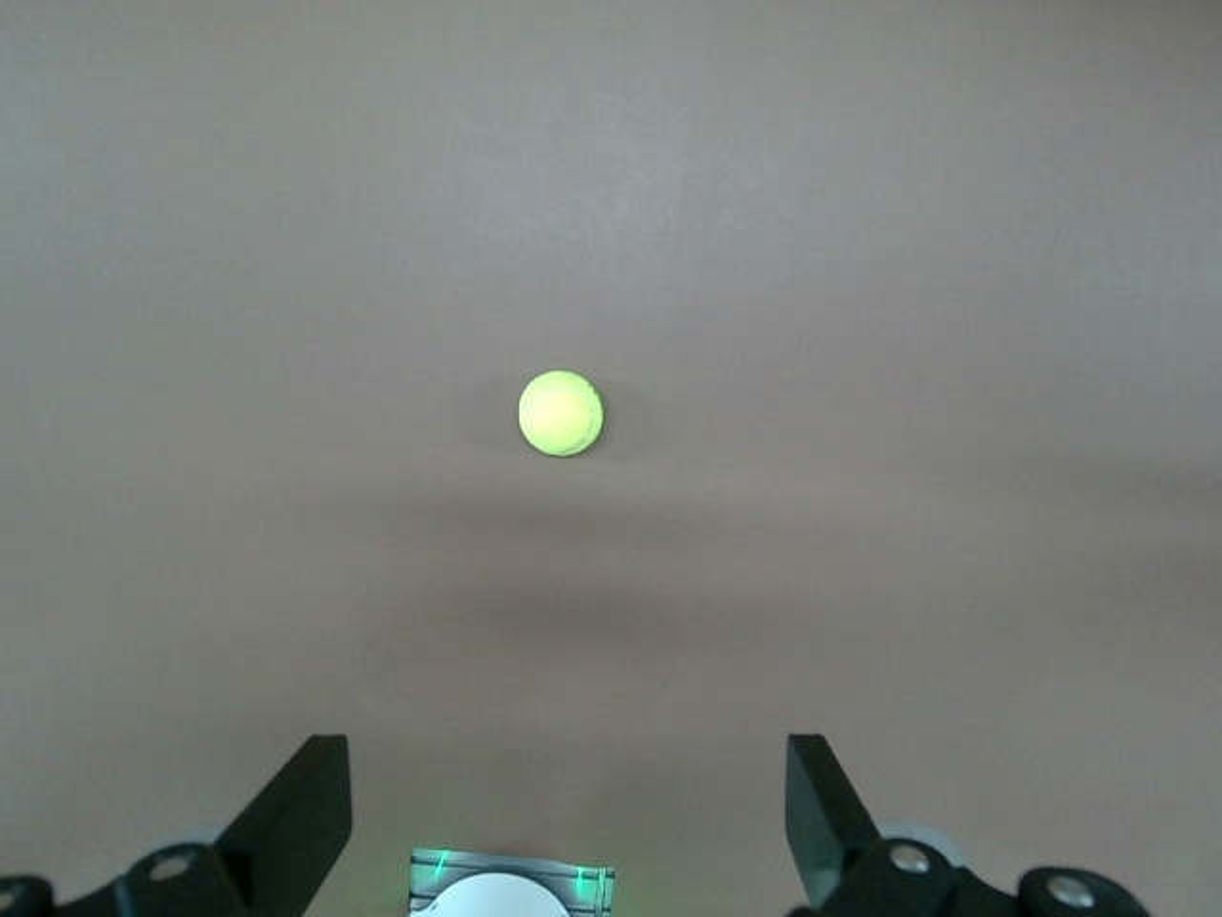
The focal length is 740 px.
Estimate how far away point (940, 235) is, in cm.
57.5
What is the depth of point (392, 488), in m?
0.618
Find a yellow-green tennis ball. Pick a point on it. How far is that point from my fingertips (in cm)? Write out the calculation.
Where the fingertips would meet: pixel (570, 746), depth ≈ 16.4 cm
Yellow-green tennis ball: pixel (562, 405), depth ≈ 55.3 cm
Forward = object depth - fingertip depth = 55.3 - 16.4 = 38.9 cm
Right of the fingertips ≈ -3.0 cm
Down from the fingertips ≈ -10.8 cm
Total distance = √(forward² + right² + down²) = √(38.9² + (-3.0)² + (-10.8)²) = 40.5 cm
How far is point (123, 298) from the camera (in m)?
0.588
